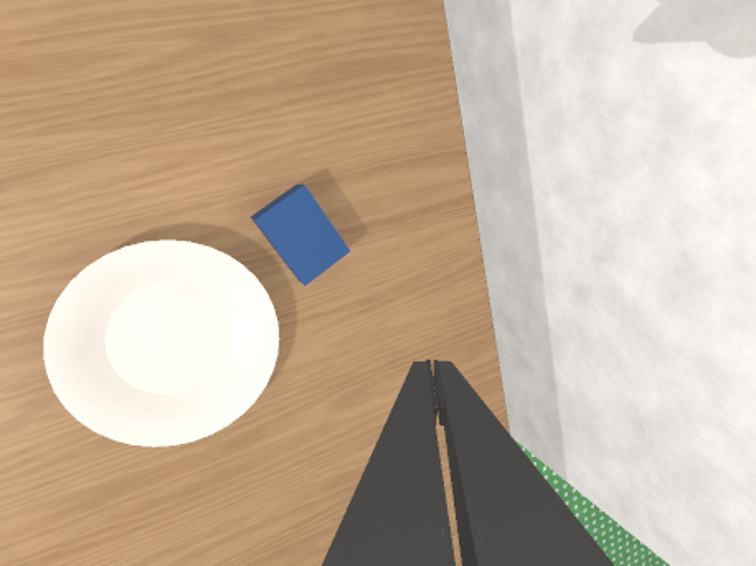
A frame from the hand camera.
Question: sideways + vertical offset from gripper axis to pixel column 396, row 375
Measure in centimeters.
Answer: left 0.7 centimetres and down 19.9 centimetres

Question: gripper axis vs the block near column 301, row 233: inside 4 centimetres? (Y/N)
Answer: N

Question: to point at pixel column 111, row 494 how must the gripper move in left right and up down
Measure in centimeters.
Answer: left 25.1 centimetres and down 24.8 centimetres

